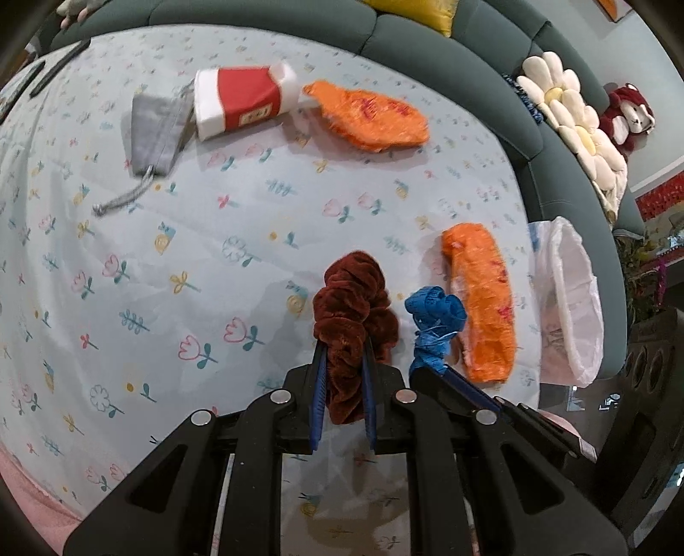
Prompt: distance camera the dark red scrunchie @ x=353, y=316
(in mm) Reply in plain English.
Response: The camera is 124 mm from the dark red scrunchie @ x=353, y=316.

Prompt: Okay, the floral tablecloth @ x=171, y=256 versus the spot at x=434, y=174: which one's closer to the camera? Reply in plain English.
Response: The floral tablecloth @ x=171, y=256 is closer.

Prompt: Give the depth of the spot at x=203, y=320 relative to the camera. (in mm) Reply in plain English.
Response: About 140 mm from the camera.

